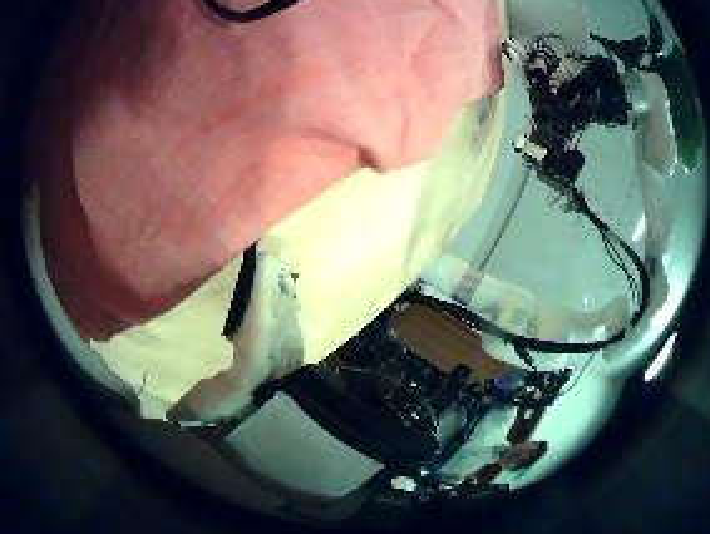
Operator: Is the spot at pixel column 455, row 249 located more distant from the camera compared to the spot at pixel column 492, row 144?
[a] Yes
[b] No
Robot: [a] Yes
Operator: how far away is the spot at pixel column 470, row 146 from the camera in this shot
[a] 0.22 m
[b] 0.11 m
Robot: [a] 0.22 m
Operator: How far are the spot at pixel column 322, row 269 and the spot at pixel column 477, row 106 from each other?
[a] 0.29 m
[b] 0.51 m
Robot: [a] 0.29 m
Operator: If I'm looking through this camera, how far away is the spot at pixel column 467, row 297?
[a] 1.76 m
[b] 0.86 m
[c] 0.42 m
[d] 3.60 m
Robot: [c] 0.42 m
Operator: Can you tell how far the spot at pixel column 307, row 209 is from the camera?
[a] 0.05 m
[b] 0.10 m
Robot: [b] 0.10 m
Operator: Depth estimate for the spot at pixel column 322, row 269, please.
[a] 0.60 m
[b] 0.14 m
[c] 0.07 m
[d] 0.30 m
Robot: [b] 0.14 m
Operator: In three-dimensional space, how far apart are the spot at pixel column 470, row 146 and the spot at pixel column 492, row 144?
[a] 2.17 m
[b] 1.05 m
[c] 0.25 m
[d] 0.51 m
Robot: [c] 0.25 m
